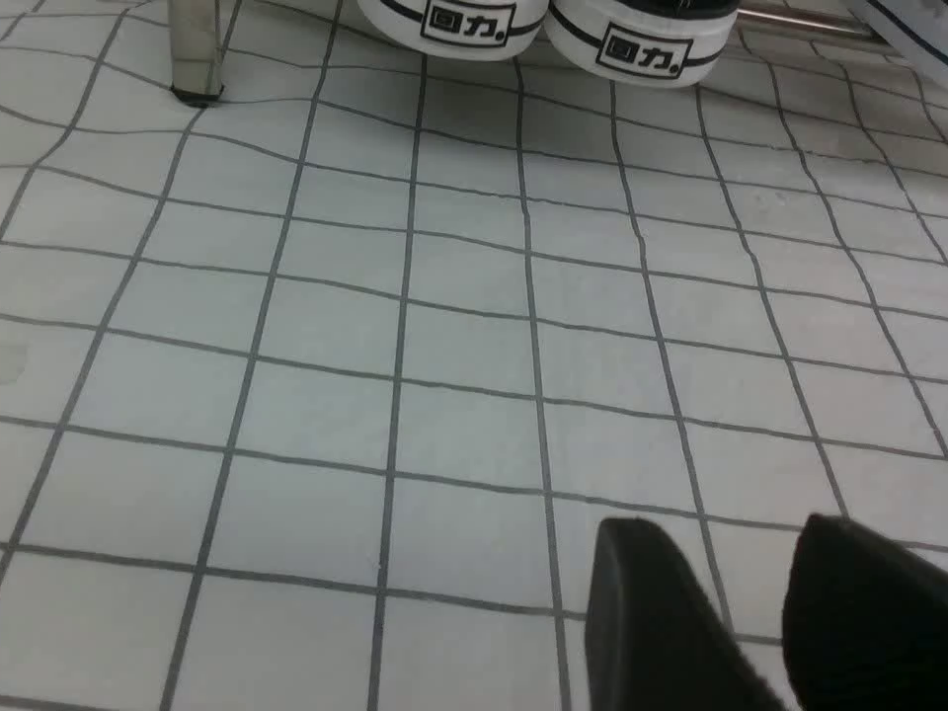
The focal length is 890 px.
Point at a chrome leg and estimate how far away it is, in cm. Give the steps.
Location: (197, 49)
Endpoints: (169, 54), (222, 52)
Size in the image = sqrt((222 - 169)**2 + (54 - 52)**2) = 53 px
Physical size ~ 2.2 cm
Depth = focal length * physical size / size in the image = 890 * 2.2 / 53 = 36.9 cm
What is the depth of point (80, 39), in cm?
41.4
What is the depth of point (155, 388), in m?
0.275
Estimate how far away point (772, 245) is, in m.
0.383
